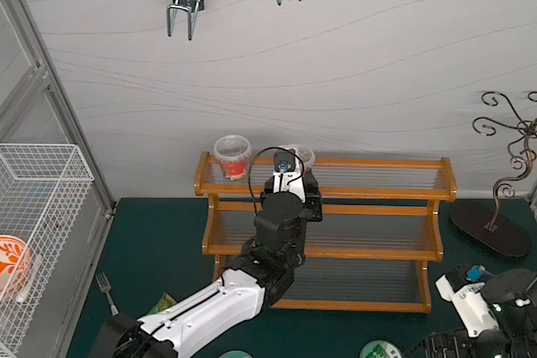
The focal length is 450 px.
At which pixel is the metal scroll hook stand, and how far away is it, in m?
(522, 151), 0.862 m
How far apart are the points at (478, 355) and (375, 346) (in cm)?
32.8
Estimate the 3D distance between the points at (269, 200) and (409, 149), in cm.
62.6
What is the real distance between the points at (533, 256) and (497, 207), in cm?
15.8
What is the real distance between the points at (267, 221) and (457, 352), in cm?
30.0
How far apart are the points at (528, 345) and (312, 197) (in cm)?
38.6
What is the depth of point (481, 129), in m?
0.918
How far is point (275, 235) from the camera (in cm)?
62.1
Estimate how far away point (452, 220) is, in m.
1.191
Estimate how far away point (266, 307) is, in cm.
66.1
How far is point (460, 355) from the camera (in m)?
0.555
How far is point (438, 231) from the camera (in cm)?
94.8
